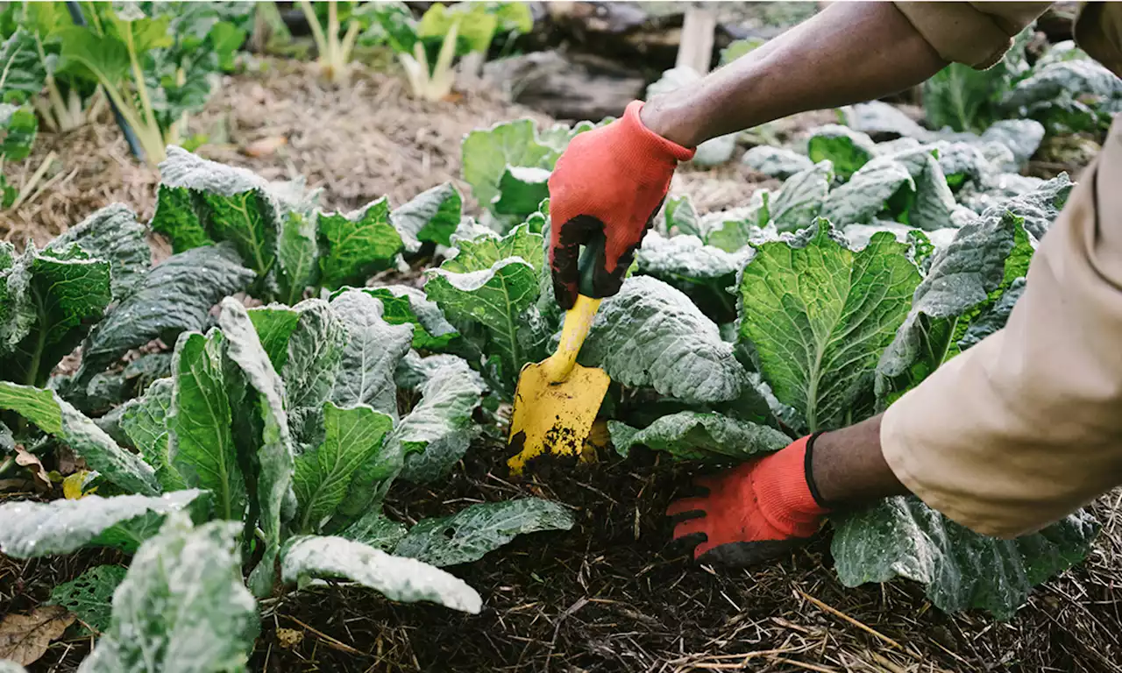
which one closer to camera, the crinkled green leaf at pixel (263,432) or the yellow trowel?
crinkled green leaf
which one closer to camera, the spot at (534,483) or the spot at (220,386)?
spot at (220,386)
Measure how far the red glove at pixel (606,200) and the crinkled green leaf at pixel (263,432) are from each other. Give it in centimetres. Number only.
29.5
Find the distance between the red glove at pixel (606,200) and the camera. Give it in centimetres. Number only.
87.4
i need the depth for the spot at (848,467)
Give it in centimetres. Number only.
81.2
